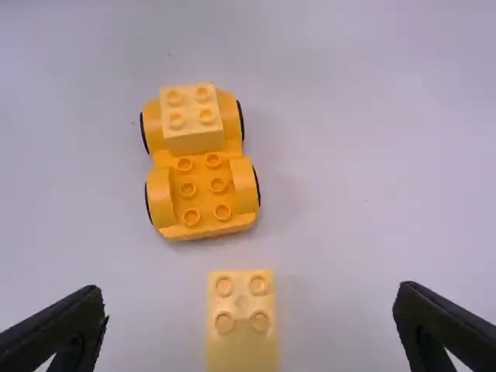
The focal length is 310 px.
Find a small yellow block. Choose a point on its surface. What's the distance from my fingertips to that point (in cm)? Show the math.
Where the fingertips would meet: pixel (251, 301), depth: about 9.5 cm
Small yellow block: pixel (242, 336), depth: about 13.5 cm
Forward = object depth - fingertip depth = 13.5 - 9.5 = 4.0 cm
Right of the fingertips: about -0.4 cm
Down from the fingertips: about 3.1 cm
Straight-line distance = sqrt(forward^2 + right^2 + down^2) = sqrt(4.0^2 + (-0.4)^2 + 3.1^2) = 5.1 cm
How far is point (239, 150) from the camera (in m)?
0.179
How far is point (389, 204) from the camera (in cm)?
19.0
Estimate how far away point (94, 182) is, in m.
0.187
